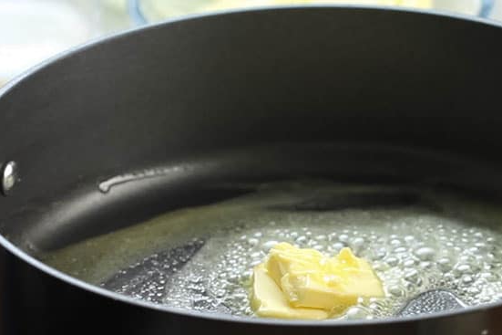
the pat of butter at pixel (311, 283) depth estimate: 70.6 cm.
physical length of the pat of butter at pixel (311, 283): 5.0 cm.
